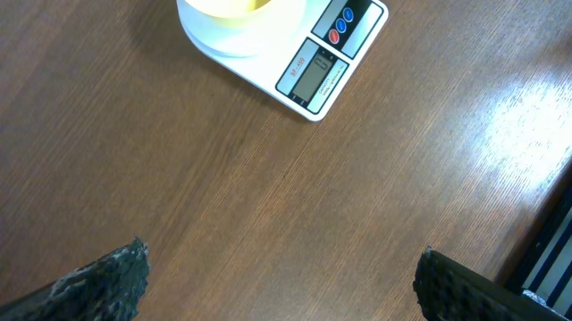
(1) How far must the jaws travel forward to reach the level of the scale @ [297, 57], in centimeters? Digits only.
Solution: 26.1
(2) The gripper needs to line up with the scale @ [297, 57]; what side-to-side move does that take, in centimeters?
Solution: right: 1.2
